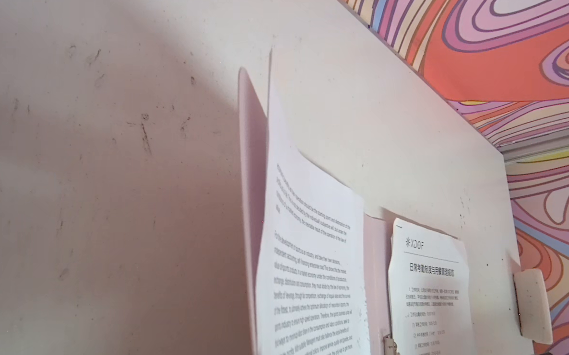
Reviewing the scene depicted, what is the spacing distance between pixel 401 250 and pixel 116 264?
297mm

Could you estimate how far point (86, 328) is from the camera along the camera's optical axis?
0.439 ft

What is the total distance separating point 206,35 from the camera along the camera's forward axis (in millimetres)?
226

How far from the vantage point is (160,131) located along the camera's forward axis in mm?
184

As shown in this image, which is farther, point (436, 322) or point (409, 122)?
point (409, 122)

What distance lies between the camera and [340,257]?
10.15 inches

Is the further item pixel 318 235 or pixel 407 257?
pixel 407 257

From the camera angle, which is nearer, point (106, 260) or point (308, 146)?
point (106, 260)

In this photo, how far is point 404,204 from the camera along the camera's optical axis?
1.268ft

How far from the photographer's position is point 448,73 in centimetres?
56.8

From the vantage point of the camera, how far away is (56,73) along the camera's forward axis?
0.494 feet

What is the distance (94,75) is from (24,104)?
0.121ft

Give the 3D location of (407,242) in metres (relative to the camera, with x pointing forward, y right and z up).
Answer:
(0.368, 0.134, -0.070)

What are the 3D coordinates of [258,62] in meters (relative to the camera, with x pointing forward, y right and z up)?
(0.259, -0.022, 0.083)

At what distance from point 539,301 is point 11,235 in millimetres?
749

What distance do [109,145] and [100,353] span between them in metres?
0.096

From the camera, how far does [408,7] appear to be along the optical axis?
44.4 centimetres

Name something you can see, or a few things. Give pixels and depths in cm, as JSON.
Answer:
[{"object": "files", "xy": [316, 274], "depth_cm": 20.7}]
